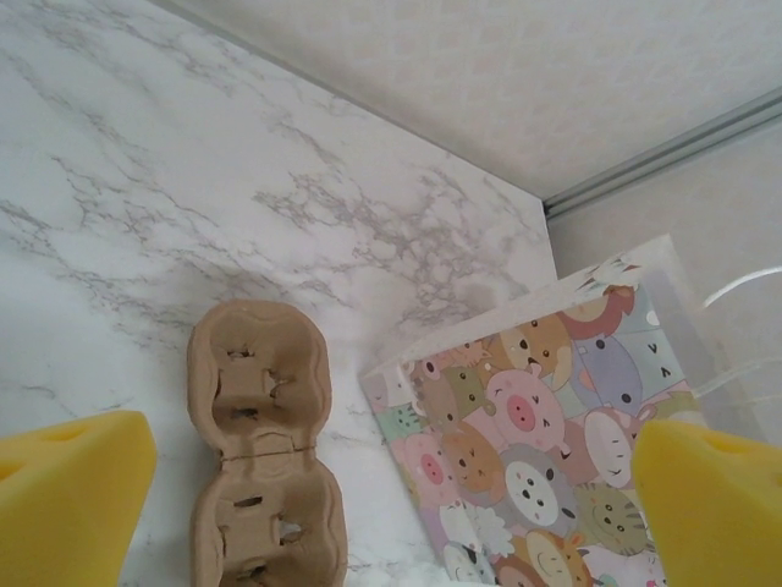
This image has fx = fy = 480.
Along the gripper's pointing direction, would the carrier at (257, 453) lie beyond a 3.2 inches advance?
Yes.
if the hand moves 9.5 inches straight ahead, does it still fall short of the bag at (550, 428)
No.
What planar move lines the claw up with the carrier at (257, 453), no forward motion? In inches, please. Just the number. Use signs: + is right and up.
(-4, -7)
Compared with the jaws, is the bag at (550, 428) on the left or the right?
right
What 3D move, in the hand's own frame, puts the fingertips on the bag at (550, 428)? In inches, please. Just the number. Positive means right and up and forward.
(4, -7, 7)
